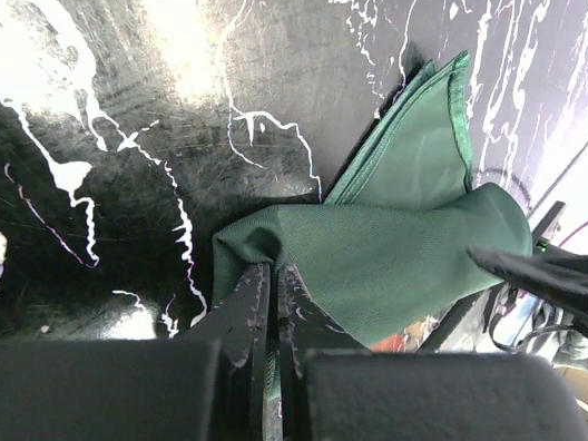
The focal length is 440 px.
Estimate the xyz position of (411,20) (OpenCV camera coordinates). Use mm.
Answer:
(45, -76, 165)

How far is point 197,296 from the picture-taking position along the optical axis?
0.14 meters

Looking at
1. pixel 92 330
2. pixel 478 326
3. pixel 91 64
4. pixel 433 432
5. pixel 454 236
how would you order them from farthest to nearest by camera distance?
pixel 478 326 > pixel 454 236 > pixel 92 330 > pixel 91 64 > pixel 433 432

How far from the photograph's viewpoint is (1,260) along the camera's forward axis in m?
0.09

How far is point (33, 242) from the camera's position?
0.304ft

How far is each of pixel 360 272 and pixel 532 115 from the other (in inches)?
9.56

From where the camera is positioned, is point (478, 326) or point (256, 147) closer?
point (256, 147)

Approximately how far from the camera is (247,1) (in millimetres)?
109

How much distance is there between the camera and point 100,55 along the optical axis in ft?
0.29

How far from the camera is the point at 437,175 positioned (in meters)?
0.23

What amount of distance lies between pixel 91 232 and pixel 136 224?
0.45 inches

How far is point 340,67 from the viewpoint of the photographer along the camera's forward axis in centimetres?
14.5

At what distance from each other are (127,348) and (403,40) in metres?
0.16

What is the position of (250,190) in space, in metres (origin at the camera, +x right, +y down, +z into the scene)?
(-0.014, -0.009, 0.137)

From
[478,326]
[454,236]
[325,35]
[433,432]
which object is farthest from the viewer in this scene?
[478,326]

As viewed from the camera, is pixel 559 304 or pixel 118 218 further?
pixel 559 304

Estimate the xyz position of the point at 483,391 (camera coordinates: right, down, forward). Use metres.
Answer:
(0.014, 0.013, 0.033)

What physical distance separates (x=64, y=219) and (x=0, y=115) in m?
0.03

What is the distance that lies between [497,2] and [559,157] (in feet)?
1.04

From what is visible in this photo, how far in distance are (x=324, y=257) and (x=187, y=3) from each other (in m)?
0.10

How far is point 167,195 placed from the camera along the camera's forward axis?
0.11m

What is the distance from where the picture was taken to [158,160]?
0.11 m

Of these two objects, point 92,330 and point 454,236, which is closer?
point 92,330
